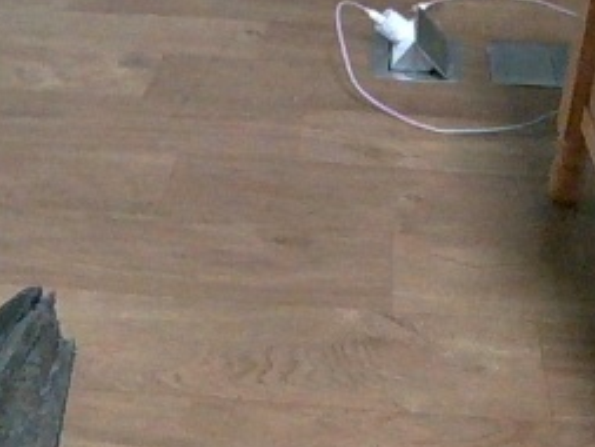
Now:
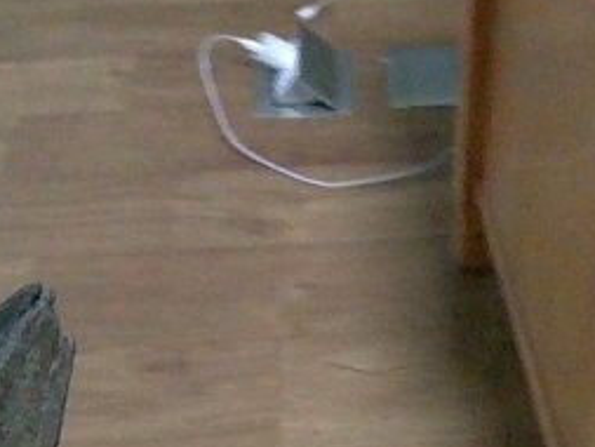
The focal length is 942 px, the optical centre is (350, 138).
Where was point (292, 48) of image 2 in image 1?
[411, 24]
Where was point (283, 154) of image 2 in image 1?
[398, 104]
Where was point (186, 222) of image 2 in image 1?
[311, 143]
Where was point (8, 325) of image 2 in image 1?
on the gripper
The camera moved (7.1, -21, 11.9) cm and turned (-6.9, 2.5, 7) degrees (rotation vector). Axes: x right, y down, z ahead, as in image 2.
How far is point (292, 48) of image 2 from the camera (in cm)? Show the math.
Same point in image 1: (411, 24)
Lens distortion: small
Corrected for the turn = (411, 24) rotated by (6.9, -2.5, -7) degrees = (349, -97)
Parallax in y = -97 - 48 = -145 px
Pixels from centre = -97 - 138 = -235 px
Depth = (focal length * move down - pixels from centre * move ahead) / parallax = (942 * (-21) - (-235) * 11.9) / (-145) = (-19782 - (-2796.5)) / (-145) = -16985.5 / (-145) = 117.1 cm
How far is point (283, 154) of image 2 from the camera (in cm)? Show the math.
Same point in image 1: (398, 104)
Lens distortion: small
Corrected for the turn = (398, 104) rotated by (6.9, -2.5, -7) degrees = (346, -13)
Parallax in y = -13 - 154 = -167 px
Pixels from centre = -13 - 138 = -151 px
Depth = (focal length * move down - pixels from centre * move ahead) / parallax = (942 * (-21) - (-151) * 11.9) / (-167) = (-19782 - (-1796.9)) / (-167) = -17985.1 / (-167) = 107.7 cm
